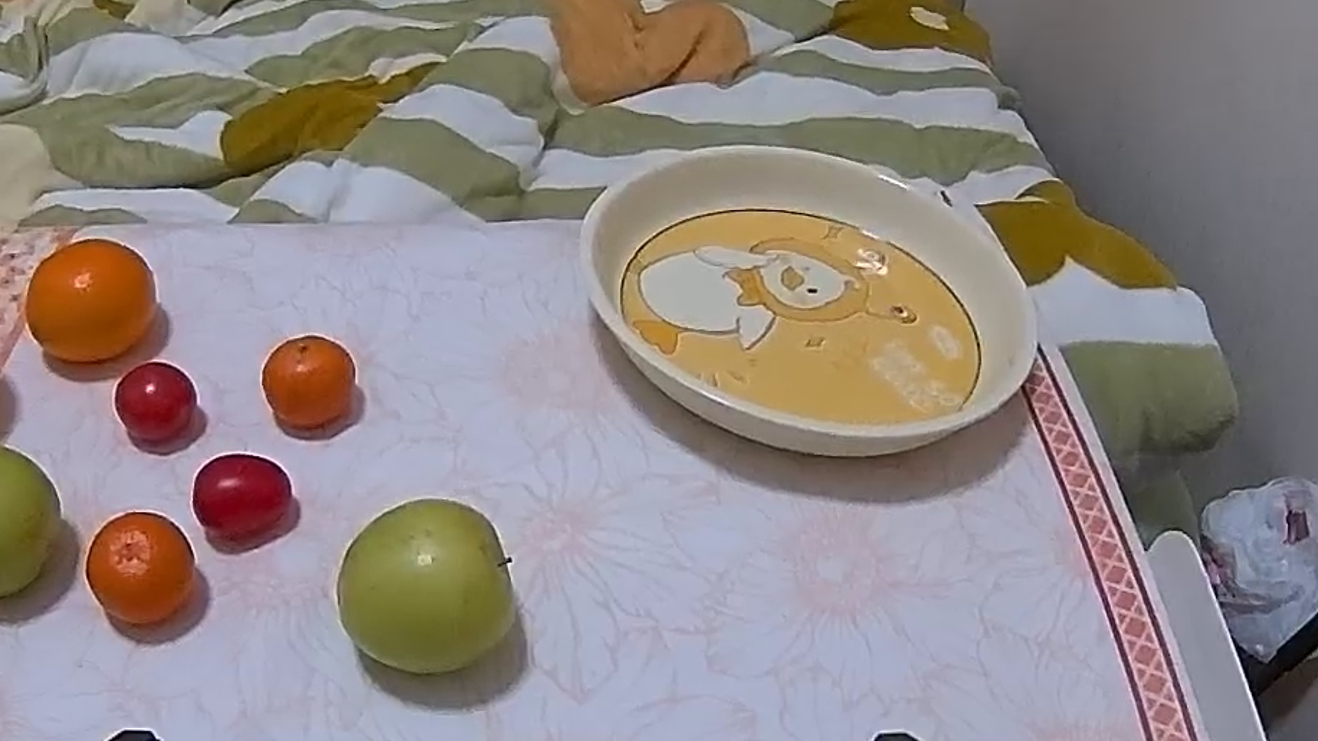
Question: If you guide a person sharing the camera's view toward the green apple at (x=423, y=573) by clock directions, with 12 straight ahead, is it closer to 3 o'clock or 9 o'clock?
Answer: 9 o'clock

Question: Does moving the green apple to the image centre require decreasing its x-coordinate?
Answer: no

